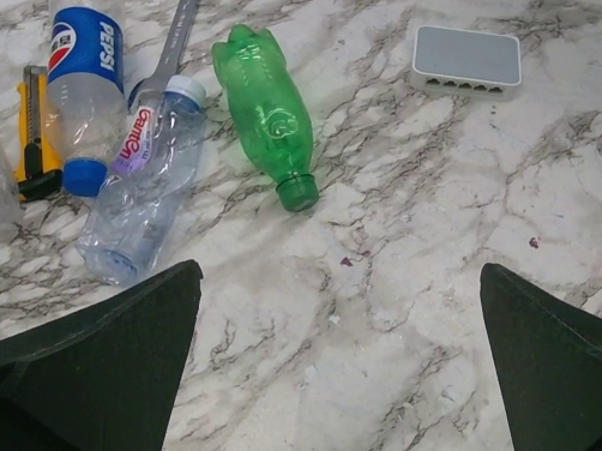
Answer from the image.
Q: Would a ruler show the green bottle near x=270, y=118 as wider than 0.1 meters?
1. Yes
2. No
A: 2
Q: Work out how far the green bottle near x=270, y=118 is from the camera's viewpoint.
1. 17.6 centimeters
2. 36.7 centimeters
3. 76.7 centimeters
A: 2
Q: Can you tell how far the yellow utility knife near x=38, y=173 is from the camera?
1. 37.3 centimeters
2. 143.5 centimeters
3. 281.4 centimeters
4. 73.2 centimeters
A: 1
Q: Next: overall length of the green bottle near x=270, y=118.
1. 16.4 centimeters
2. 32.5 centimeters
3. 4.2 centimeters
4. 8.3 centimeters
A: 1
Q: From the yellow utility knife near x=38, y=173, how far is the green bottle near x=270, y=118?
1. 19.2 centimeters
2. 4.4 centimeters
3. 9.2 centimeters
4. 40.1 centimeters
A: 1
